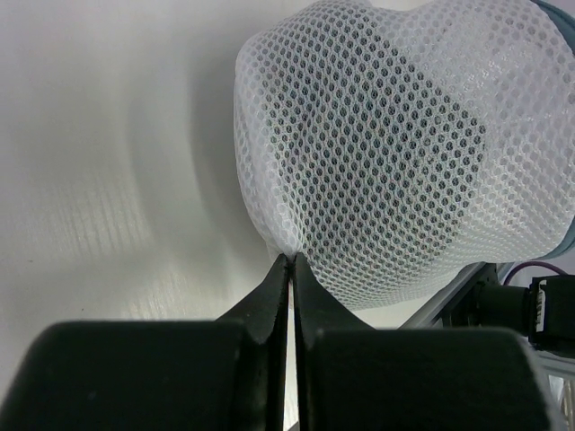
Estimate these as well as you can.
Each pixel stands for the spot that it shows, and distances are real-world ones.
| measured distance the spot at pixel <102, 57> to the spot at pixel <201, 153> | 6.4 centimeters |
| the spot at pixel <373, 293> or the spot at pixel <526, 321> farther away | the spot at pixel <526, 321> |
| the spot at pixel <339, 303> z distance from camera | 9.3 centimeters |
| measured depth of the spot at pixel <201, 153> | 19.8 centimeters |
| closer one (the spot at pixel <102, 57>, the spot at pixel <402, 148>) | the spot at pixel <402, 148> |
